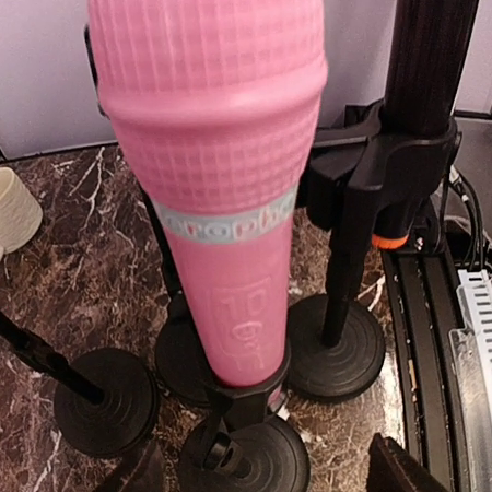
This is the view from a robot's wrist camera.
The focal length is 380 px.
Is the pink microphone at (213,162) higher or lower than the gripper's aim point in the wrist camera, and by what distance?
up by 7.7 centimetres

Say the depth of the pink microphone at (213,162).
approximately 6.2 centimetres

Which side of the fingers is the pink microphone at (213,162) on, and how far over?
left by 1.0 centimetres

